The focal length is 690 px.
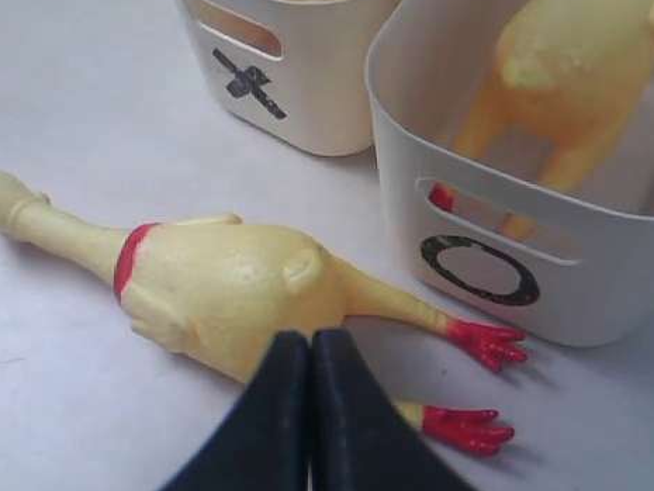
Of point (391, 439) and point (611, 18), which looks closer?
point (391, 439)

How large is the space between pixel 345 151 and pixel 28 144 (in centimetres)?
24.3

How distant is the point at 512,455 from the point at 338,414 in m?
0.307

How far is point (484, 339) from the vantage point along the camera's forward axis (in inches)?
15.39

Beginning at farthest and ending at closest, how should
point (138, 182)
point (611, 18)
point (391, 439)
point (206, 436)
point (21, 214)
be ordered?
point (138, 182) > point (21, 214) > point (206, 436) > point (611, 18) > point (391, 439)

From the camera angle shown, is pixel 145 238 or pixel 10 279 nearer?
pixel 145 238

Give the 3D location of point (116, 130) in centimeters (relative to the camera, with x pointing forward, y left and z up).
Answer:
(52.1, 16.1, 8.8)

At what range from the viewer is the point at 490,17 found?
1.490ft

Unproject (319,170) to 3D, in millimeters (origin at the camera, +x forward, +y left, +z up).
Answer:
(483, 5, 52)

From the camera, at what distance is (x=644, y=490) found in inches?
14.03

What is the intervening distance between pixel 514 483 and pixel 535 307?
0.088 m

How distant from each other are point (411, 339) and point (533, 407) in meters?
0.074

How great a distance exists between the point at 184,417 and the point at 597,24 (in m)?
0.301

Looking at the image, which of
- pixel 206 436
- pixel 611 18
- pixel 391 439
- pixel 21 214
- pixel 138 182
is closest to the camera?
pixel 391 439

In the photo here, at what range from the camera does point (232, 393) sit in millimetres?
399

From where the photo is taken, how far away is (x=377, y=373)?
39.9 centimetres

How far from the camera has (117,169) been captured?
0.499m

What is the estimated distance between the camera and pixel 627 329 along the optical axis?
37.6 cm

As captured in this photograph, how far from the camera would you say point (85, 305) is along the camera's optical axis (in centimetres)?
43.7

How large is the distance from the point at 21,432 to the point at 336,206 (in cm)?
23.1

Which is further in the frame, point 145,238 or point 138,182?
point 138,182

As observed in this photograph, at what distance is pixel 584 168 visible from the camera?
15.07 inches

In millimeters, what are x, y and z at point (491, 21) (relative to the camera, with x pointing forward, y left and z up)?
(458, -110, 150)
